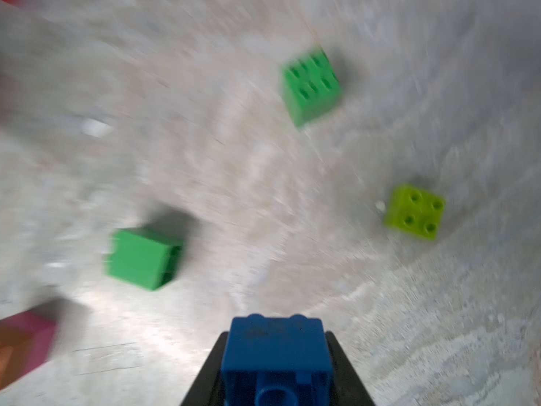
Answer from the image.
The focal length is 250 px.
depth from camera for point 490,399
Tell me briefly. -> Around 19.1cm.
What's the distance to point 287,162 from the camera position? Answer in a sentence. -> I'd estimate 20.6cm.
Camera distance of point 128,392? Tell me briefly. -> Somewhere near 19.8cm.
